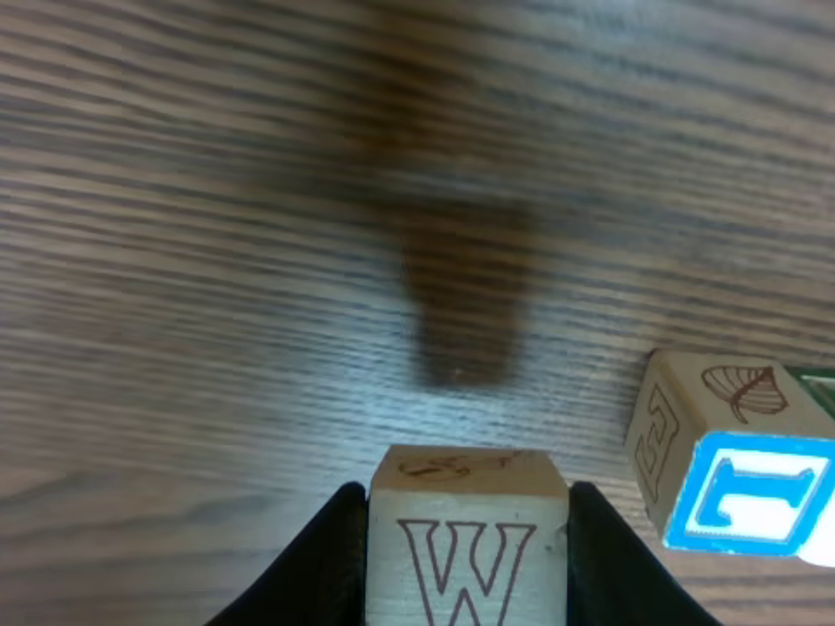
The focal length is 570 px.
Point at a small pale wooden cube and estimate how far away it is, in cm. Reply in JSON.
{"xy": [468, 503], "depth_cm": 8.2}
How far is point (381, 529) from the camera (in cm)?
8.2
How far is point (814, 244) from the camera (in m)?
0.118
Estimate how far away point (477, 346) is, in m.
0.128
